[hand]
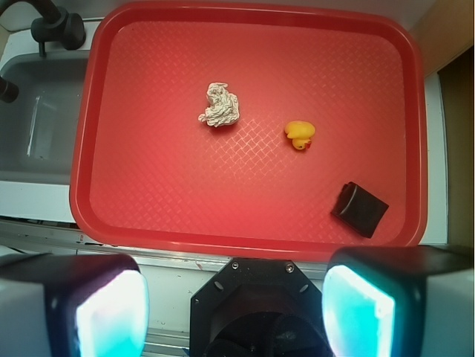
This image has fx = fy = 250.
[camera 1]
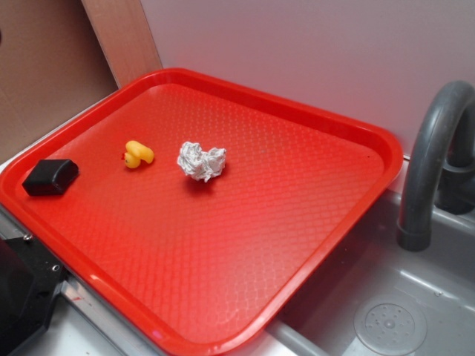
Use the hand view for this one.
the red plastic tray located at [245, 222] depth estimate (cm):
27.9
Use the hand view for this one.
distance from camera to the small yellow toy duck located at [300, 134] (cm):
27.4
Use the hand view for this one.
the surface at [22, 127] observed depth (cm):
32.2
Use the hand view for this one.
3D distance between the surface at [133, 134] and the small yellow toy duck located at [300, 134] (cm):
19.6
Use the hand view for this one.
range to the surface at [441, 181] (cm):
29.0
